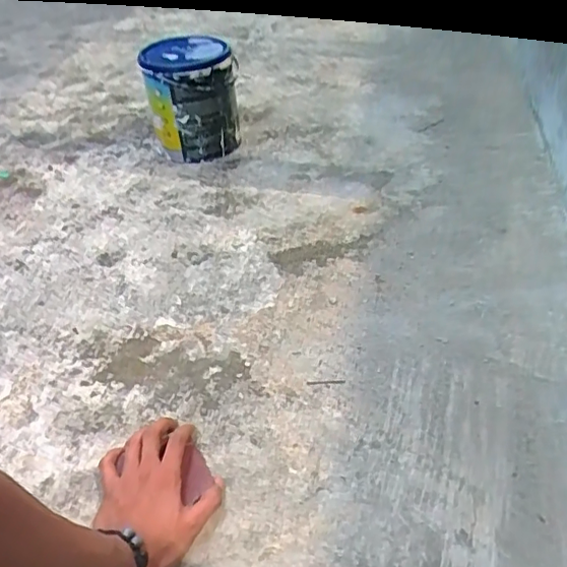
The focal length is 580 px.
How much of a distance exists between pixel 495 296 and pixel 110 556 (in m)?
0.602

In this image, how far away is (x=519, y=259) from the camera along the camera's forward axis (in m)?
0.896

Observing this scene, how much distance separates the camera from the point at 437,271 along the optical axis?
2.871 feet

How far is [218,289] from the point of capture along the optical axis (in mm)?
859

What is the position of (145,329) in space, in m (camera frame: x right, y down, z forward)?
(-0.194, 0.065, 0.814)

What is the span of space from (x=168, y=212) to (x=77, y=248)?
0.162 meters

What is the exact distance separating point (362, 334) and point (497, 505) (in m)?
0.274

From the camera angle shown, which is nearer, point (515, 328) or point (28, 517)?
point (28, 517)

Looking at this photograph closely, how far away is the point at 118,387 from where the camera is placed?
2.430ft

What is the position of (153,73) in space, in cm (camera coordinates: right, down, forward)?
(-22.6, -36.7, 101.2)

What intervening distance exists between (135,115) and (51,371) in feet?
2.307

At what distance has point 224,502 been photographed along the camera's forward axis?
61.5 centimetres

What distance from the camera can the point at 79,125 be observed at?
1276mm

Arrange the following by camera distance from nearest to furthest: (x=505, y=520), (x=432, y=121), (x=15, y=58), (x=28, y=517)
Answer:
(x=28, y=517) → (x=505, y=520) → (x=432, y=121) → (x=15, y=58)

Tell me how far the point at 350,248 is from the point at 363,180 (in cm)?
19.1

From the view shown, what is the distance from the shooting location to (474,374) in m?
0.734

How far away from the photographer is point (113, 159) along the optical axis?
1.144 m

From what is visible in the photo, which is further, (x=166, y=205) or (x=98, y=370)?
(x=166, y=205)

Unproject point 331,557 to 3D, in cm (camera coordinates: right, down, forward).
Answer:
(4.8, 27.0, 57.0)

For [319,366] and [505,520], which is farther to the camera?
[319,366]

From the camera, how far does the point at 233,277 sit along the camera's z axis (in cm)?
87.7

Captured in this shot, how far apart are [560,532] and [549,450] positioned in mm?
95

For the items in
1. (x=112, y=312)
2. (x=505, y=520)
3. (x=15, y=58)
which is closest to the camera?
(x=505, y=520)
